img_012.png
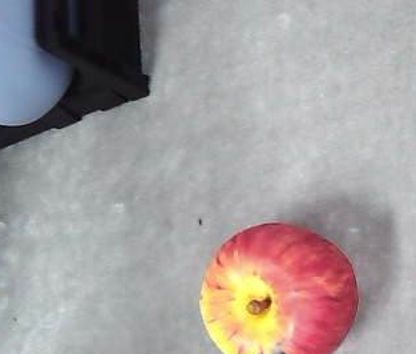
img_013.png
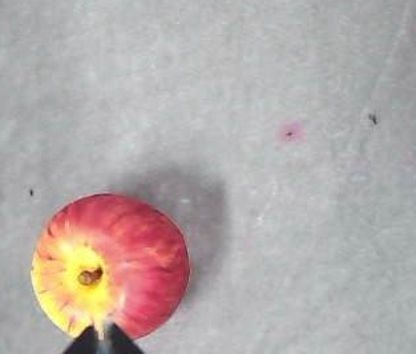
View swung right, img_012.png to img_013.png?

Yes

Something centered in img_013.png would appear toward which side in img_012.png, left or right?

Right

